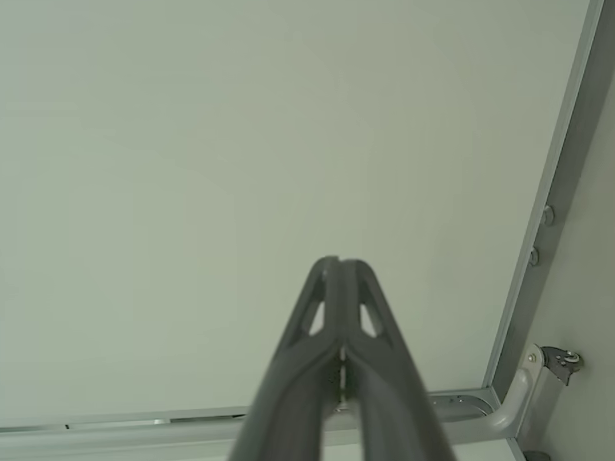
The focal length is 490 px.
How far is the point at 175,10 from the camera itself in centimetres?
60.9

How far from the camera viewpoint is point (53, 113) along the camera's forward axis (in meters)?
0.658

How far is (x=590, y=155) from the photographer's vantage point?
75.4 cm

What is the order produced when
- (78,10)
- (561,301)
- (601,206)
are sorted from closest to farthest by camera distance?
(78,10) < (601,206) < (561,301)

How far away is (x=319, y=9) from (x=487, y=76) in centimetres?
24.9

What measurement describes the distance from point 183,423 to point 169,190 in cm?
46.9

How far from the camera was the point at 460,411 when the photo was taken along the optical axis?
972mm

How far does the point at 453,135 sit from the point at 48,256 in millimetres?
640

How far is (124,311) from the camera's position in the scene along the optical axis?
0.831 meters

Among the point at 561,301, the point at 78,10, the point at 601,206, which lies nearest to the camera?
the point at 78,10

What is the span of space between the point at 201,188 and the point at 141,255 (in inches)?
5.99

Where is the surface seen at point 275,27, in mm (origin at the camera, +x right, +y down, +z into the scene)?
(-40, -259, 627)

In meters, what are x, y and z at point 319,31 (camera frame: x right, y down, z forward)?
(0.016, -0.256, 0.632)

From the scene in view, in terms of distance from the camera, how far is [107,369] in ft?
2.948

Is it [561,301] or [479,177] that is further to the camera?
[561,301]

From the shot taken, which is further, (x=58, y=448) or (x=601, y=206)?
(x=58, y=448)

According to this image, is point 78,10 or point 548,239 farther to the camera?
point 548,239

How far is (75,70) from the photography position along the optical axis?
63.4 centimetres

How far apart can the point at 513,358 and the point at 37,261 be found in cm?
90.9

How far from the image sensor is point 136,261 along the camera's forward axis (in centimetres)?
78.4

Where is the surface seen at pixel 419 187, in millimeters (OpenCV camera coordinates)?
(175, -66, 758)

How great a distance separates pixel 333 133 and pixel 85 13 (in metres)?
0.348

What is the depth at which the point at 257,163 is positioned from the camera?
720 mm
